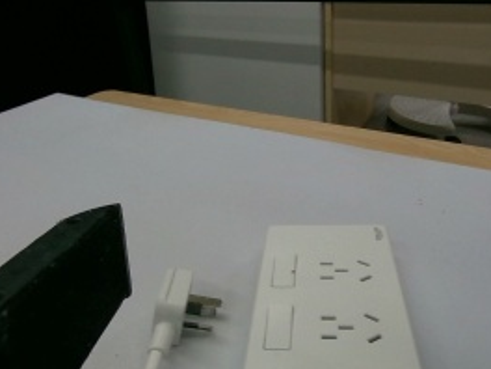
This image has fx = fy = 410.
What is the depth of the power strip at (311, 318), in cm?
22.0
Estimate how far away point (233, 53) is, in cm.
169.3
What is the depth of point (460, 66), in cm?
137.1
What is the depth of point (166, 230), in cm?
33.7
